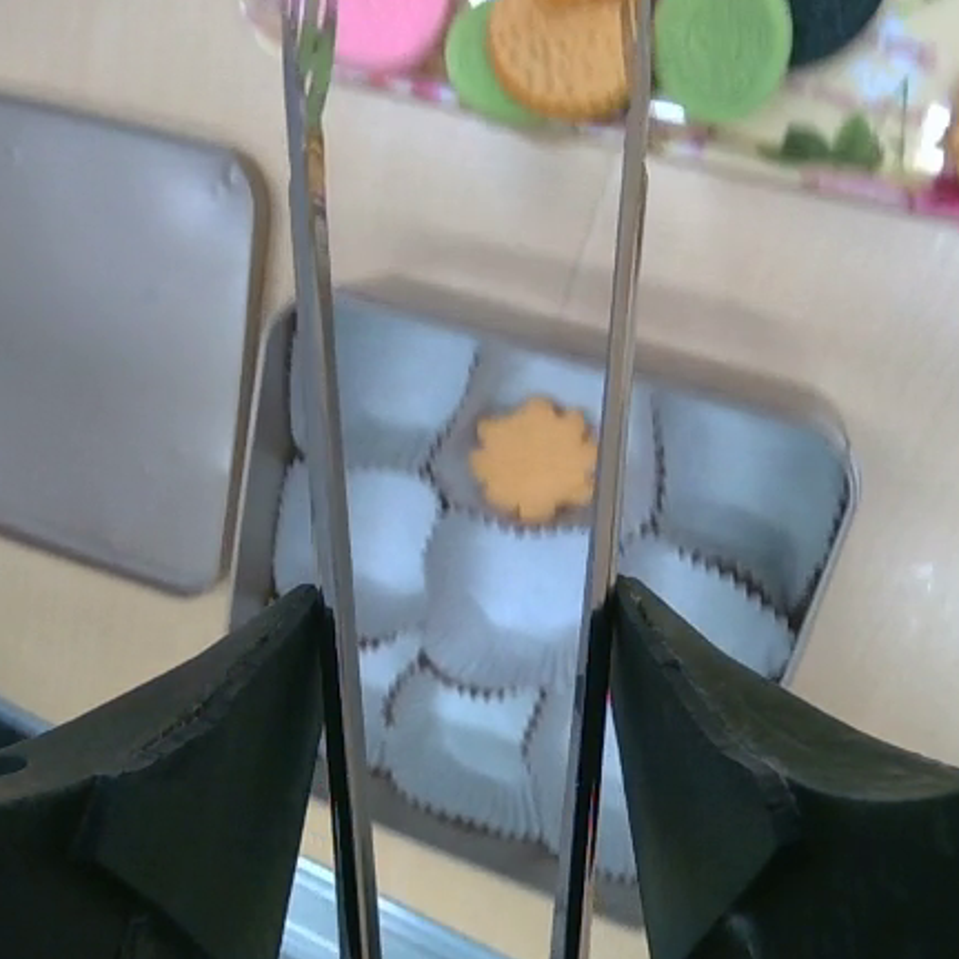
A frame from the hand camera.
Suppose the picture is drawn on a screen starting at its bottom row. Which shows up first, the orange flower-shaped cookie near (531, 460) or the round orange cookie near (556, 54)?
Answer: the orange flower-shaped cookie
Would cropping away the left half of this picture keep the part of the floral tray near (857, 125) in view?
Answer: yes
